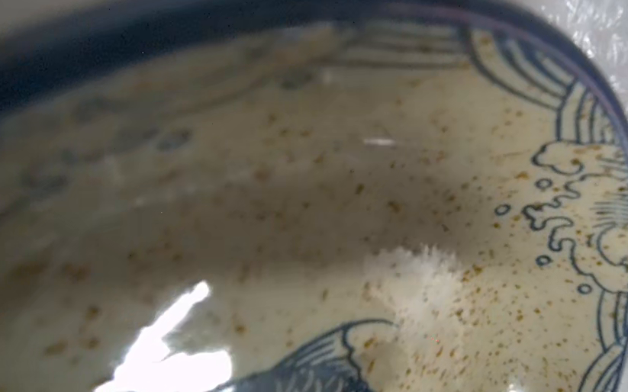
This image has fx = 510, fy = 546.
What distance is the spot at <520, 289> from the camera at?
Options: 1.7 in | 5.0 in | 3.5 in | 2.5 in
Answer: 5.0 in
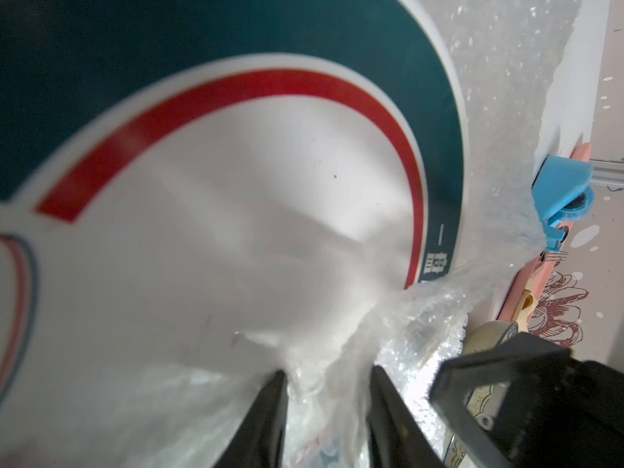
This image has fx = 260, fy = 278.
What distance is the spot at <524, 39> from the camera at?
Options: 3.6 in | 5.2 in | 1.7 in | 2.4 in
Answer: 5.2 in
